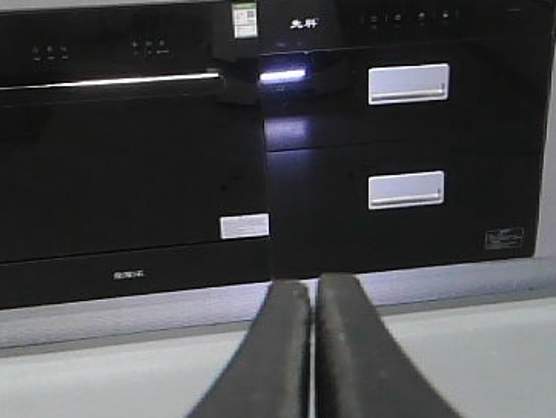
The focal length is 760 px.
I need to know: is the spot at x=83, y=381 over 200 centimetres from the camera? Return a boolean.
False
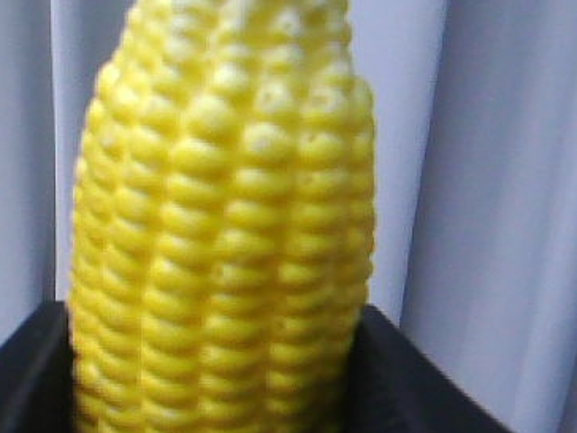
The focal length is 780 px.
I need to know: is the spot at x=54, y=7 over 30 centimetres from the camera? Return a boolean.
True
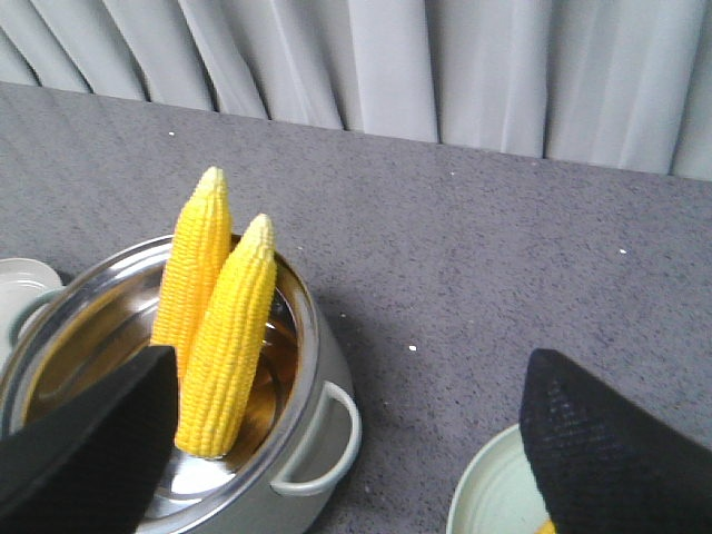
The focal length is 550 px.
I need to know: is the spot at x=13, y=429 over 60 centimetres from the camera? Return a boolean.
False
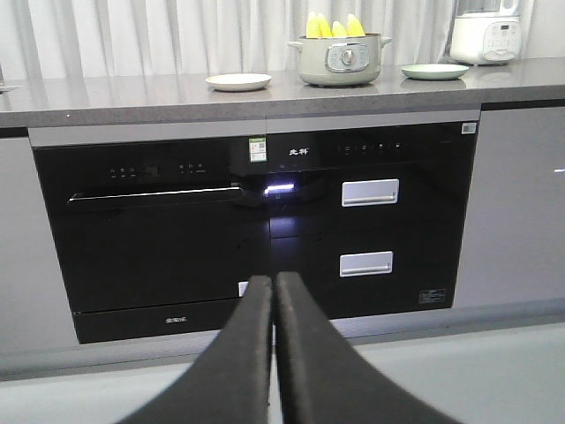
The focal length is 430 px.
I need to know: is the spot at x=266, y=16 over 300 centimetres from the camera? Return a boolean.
False
